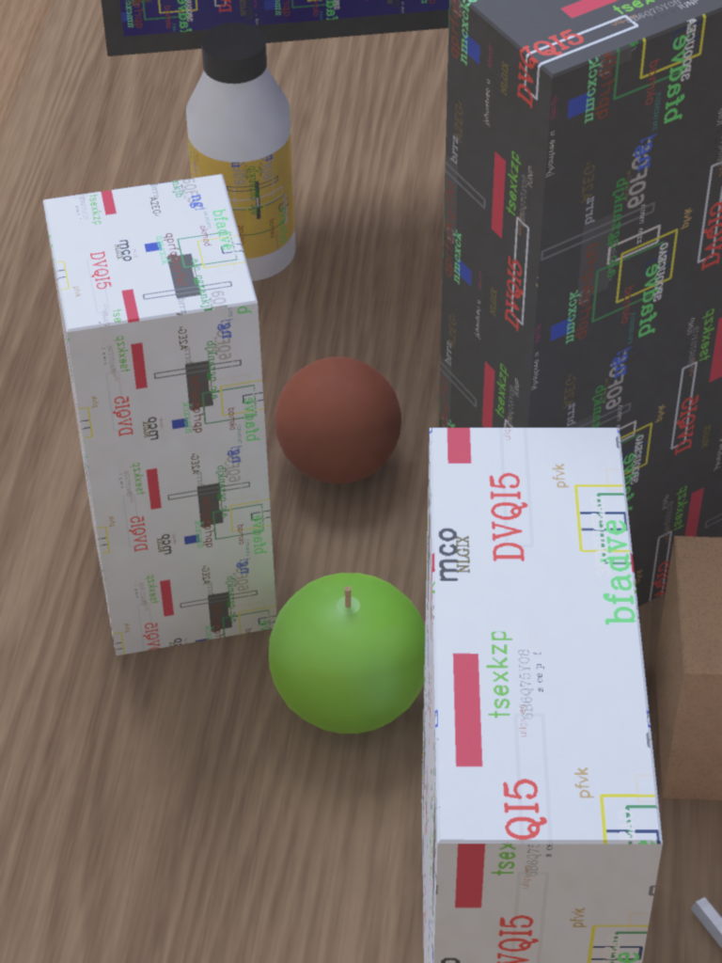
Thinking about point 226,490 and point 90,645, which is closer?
point 226,490

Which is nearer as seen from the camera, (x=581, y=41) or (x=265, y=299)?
(x=581, y=41)

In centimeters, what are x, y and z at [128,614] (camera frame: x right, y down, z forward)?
(-9.6, 5.5, 86.8)

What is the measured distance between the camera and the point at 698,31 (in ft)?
2.233

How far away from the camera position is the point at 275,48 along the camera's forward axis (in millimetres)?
1181

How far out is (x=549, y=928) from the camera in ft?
1.980

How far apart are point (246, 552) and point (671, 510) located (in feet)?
0.575

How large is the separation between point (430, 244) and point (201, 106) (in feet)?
0.482

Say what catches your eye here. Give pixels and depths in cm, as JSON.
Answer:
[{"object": "bottle", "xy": [245, 143], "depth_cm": 98.5}, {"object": "ball", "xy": [337, 420], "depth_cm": 91.2}]

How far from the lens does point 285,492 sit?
0.949m

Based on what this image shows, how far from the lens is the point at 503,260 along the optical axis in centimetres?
73.4

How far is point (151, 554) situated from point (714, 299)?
9.61 inches

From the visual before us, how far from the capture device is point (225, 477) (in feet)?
2.694

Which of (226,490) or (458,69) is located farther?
(226,490)

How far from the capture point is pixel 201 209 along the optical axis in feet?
2.605

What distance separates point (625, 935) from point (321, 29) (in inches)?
22.25

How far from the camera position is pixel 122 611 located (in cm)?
86.6

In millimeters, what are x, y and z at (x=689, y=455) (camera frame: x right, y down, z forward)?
(132, -10, 845)
